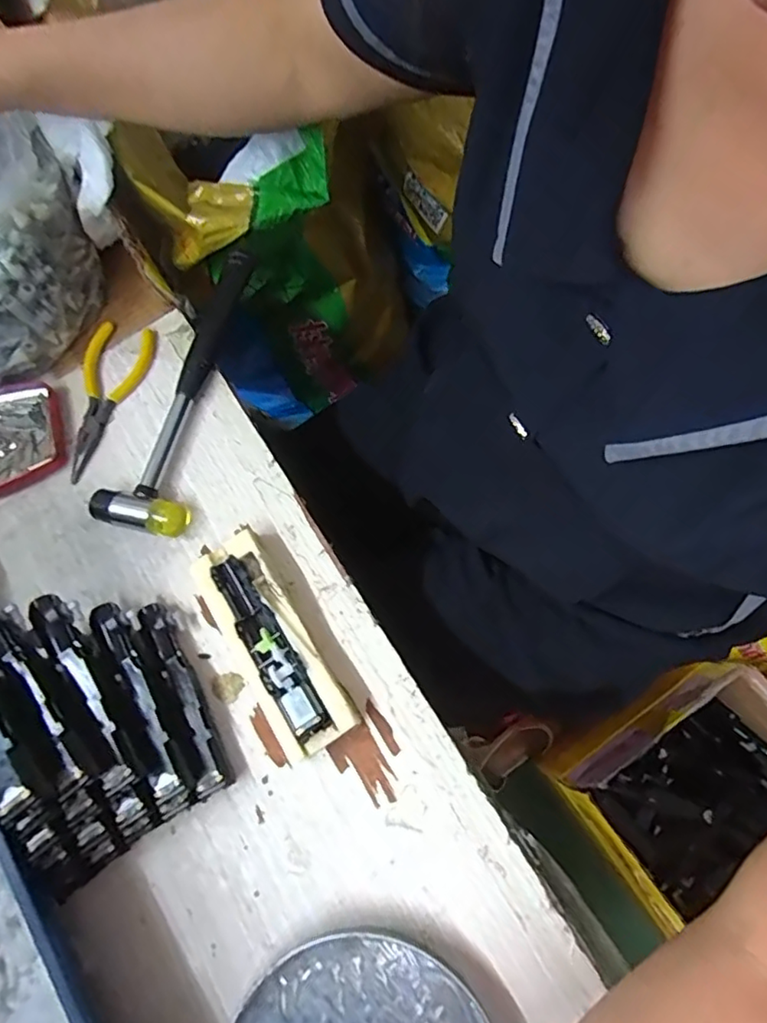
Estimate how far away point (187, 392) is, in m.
0.404
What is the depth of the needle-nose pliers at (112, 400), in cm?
43.1
